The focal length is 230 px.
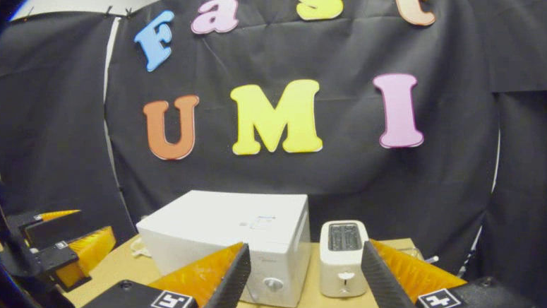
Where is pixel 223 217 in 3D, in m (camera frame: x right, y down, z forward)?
(-0.132, 0.183, 0.554)

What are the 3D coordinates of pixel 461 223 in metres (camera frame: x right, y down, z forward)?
(0.800, 0.342, 0.678)

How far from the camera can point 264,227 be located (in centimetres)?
48.8

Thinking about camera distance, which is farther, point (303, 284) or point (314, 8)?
point (314, 8)

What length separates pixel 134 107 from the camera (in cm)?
100.1

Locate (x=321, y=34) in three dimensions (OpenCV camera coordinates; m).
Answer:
(0.175, -0.537, 0.760)

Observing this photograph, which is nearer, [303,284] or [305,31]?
[303,284]

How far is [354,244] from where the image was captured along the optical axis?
1.660ft

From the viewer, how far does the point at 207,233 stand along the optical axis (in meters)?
0.469

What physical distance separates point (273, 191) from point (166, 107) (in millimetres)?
654

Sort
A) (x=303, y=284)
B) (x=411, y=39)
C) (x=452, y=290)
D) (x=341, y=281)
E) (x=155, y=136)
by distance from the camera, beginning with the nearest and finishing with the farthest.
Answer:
1. (x=452, y=290)
2. (x=341, y=281)
3. (x=303, y=284)
4. (x=411, y=39)
5. (x=155, y=136)

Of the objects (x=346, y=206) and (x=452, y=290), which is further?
(x=346, y=206)

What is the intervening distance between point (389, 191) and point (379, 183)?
0.057 meters

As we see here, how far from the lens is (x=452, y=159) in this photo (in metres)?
0.661

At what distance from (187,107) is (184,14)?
558mm

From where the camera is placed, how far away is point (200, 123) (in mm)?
920

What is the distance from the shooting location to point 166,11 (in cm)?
86.2

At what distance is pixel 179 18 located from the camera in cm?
86.4

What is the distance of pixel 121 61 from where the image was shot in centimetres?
98.2

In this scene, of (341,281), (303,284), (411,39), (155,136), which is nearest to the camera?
(341,281)

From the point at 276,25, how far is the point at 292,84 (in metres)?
0.306

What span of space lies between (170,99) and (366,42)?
880 millimetres

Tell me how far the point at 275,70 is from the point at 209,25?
1.366 feet
